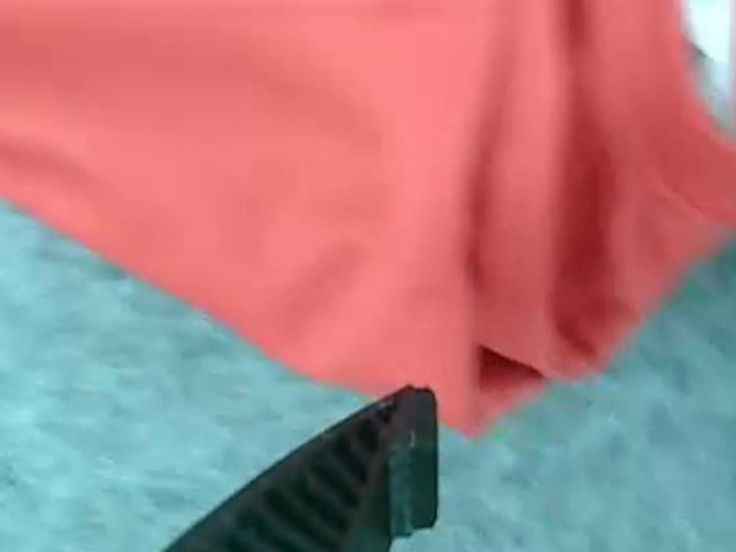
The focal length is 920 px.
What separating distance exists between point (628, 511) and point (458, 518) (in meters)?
0.035

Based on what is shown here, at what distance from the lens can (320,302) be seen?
0.167 m

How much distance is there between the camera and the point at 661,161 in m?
0.152

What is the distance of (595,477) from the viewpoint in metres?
0.181

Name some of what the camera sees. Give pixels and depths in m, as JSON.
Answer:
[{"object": "red shirt", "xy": [275, 35], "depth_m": 0.158}]

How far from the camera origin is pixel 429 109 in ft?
0.515

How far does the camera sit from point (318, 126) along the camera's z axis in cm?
16.1

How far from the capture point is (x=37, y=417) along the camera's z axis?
0.592 feet

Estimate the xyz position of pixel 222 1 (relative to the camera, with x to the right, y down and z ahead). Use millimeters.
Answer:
(-24, -46, 158)

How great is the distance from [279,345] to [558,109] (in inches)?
2.57

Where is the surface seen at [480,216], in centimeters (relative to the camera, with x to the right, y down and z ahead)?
(1.9, -1.0, 15.9)

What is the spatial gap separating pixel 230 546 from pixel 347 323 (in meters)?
0.071

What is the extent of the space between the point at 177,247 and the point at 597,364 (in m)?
0.079

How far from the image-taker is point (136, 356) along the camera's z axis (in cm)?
17.7

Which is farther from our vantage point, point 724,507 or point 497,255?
point 724,507

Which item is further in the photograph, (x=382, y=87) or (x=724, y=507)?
(x=724, y=507)

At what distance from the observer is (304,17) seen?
158 mm
